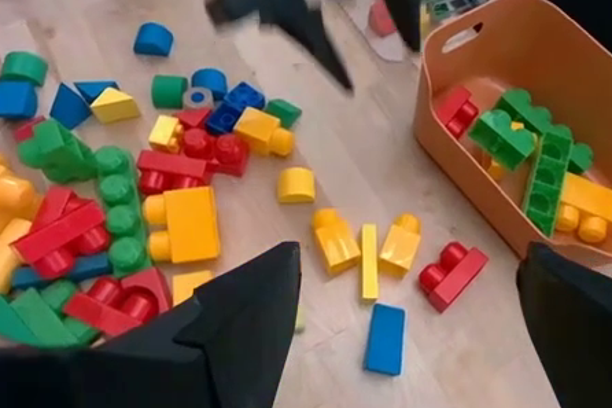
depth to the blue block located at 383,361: 15 in
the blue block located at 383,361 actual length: 2 in
